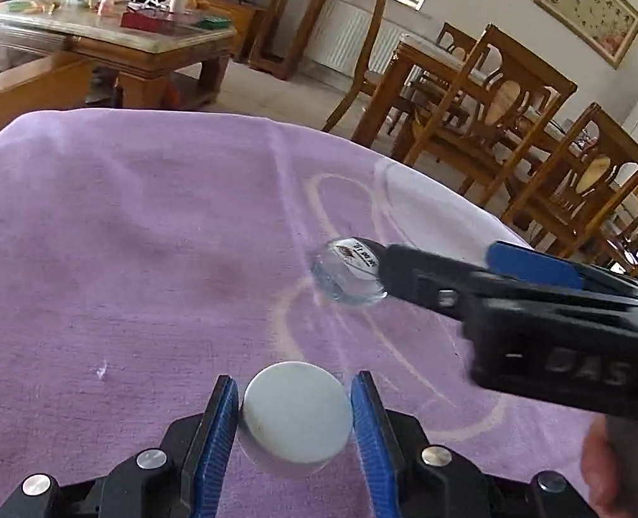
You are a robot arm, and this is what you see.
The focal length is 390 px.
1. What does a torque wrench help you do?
It helps you tighten a bolt or nut to a set amount of turning force.
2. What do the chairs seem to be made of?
The chairs seem to be made of wood.
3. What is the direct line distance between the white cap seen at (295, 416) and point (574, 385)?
Roughly 80 mm.
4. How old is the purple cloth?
Can't tell from the photo.
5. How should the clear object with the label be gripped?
Grip it gently but securely by its sides, since it may be slippery or fragile.
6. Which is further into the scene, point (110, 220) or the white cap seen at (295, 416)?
Point (110, 220) lies farther out.
